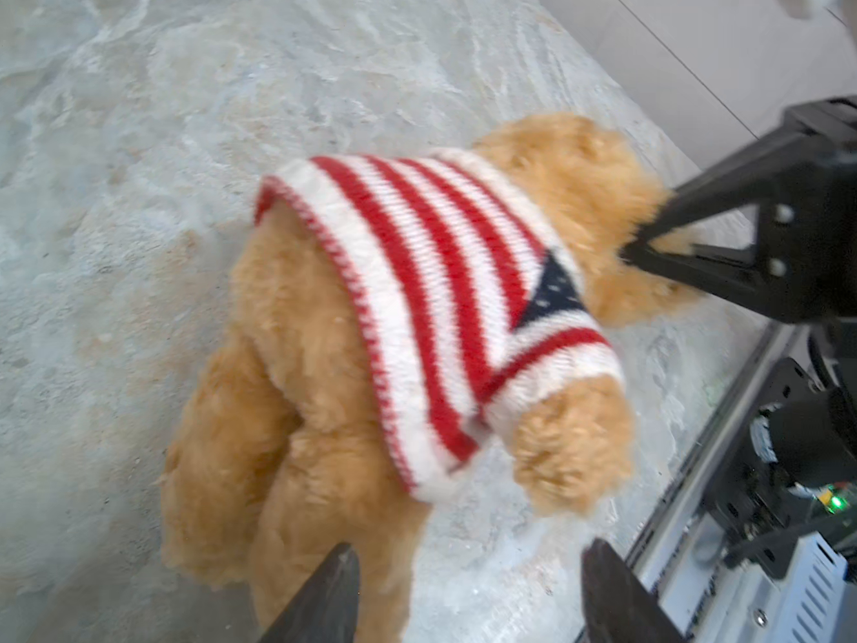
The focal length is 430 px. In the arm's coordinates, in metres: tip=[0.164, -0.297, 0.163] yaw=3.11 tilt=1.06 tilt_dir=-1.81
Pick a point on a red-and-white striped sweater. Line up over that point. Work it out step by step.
Red-and-white striped sweater: at (441, 278)
Spot straight below the gripper: (399, 582)
Error right in the image ≈ -0.007 m (as if seen from straight overhead; perspective puts the point's pixel right of the landing spot)
Error up in the image ≈ 0.072 m
Image right, in the arm's axes = (cos(yaw), sin(yaw)) = (cos(3.11), sin(3.11)) = (-1.000, 0.032)
Image up, in the arm's axes = (-sin(yaw), cos(yaw)) = (-0.032, -1.000)
Move = error right · image right + error up · image up = -0.007 · (-1.000, 0.032) + 0.072 · (-0.032, -1.000) = (0.005, -0.072) m
Target = tip + move = (0.164, -0.297) + (0.005, -0.072) = (0.169, -0.369) m
Length of the move = √(0.005² + (-0.072)²) = 0.072 m
Already lined up (within 0.02 m)? 0.072 ≥ 0.02, so no
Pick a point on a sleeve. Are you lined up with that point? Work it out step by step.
Sleeve: at (548, 373)
Spot straight below the gripper: (399, 582)
Error right in the image ≈ 0.029 m
Error up in the image ≈ 0.051 m
Image right, in the arm's axes = (cos(yaw), sin(yaw)) = (cos(3.11), sin(3.11)) = (-1.000, 0.032)
Image up, in the arm's axes = (-sin(yaw), cos(yaw)) = (-0.032, -1.000)
Move = error right · image right + error up · image up = 0.029 · (-1.000, 0.032) + 0.051 · (-0.032, -1.000) = (-0.031, -0.050) m
Target = tip + move = (0.164, -0.297) + (-0.031, -0.050) = (0.133, -0.347) m
Length of the move = √((-0.031)² + (-0.050)²) = 0.059 m
Lined up (within 0.02 m)? 0.059 ≥ 0.02, so no
